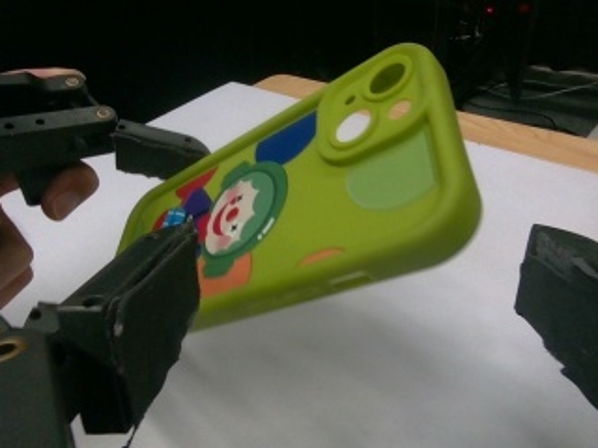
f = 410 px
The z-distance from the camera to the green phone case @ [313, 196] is 12.0 centimetres.
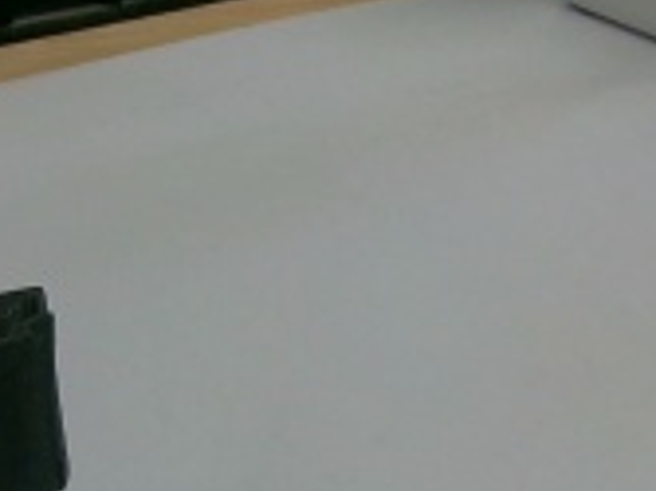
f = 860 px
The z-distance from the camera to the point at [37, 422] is 8.5 centimetres.
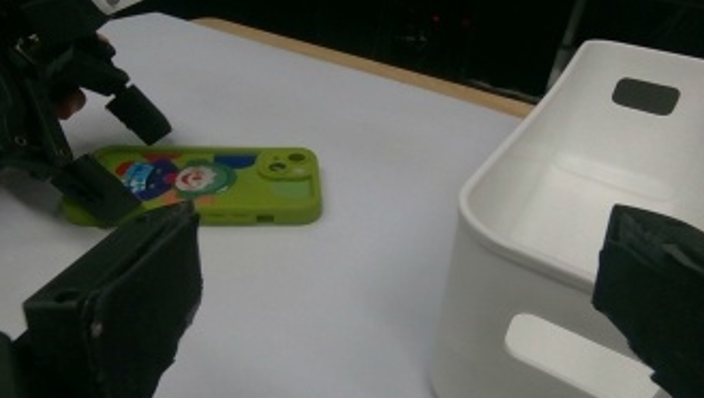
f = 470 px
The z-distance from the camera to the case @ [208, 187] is 28.8 centimetres.
